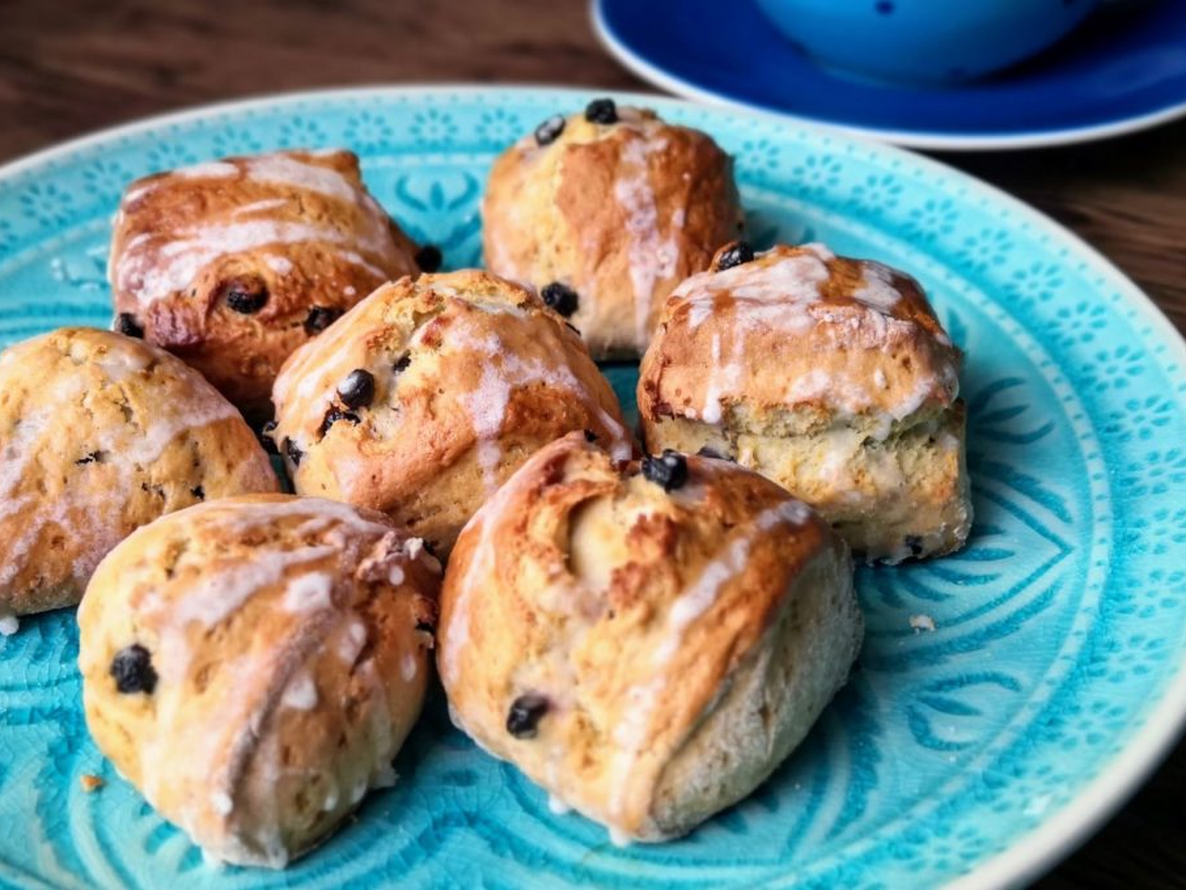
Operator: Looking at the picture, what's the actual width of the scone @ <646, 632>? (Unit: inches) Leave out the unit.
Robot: 2.6
